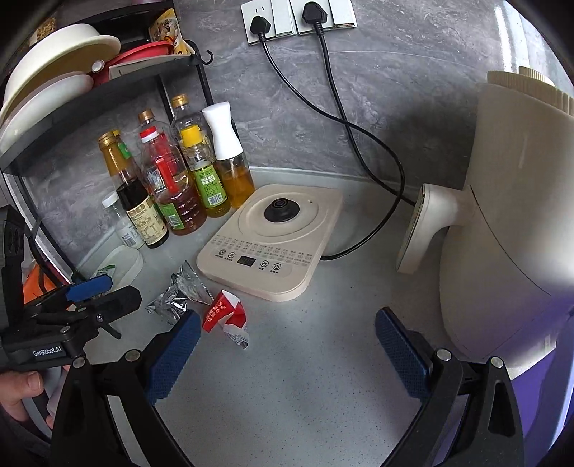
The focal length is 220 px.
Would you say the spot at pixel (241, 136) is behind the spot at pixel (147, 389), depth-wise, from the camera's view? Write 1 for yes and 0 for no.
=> 1
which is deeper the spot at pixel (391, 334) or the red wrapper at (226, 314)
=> the red wrapper at (226, 314)
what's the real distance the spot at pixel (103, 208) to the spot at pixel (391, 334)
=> 0.529 meters
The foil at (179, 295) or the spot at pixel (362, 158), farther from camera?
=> the spot at pixel (362, 158)
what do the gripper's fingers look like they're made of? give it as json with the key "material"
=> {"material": "black plastic or rubber"}
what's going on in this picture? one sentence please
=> a black gripper is reaching over a grey kitchen counter with crumpled wrappers, a cream cooking appliance, a bunch of bottles and a big white appliance on the right.
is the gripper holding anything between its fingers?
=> no, it's empty
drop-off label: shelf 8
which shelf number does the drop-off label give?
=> the label says shelf 8.
